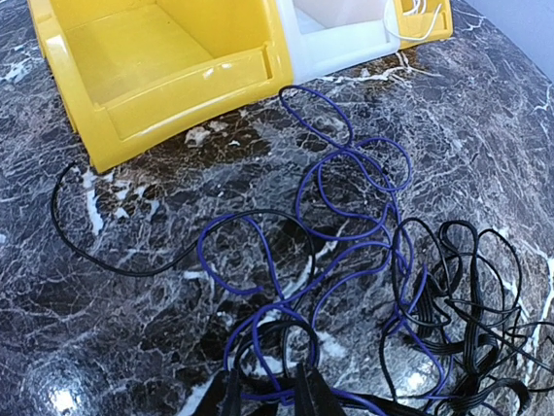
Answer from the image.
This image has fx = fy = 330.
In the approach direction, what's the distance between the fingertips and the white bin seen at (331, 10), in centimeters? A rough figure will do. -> 24
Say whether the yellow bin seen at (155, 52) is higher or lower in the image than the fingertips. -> Higher.
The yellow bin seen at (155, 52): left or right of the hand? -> left
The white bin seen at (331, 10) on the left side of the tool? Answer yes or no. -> No.
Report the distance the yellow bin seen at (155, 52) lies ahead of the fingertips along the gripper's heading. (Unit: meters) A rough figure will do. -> 0.18
